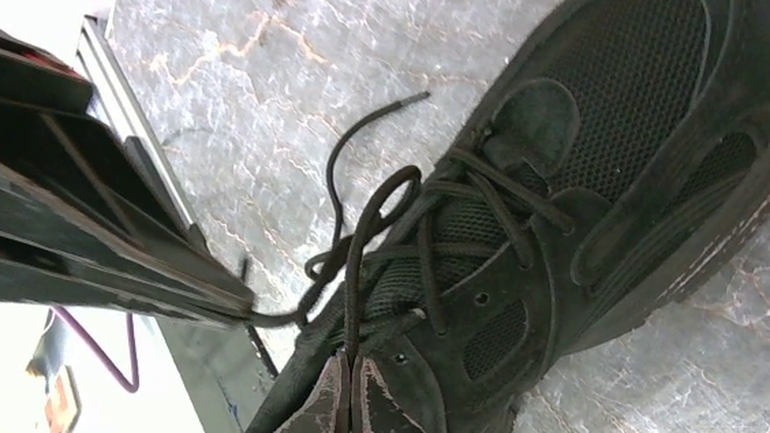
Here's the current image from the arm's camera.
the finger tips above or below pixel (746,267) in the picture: below
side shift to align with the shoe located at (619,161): right: 7.3 centimetres
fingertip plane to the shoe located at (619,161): 4.1 centimetres
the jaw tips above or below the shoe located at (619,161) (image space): below
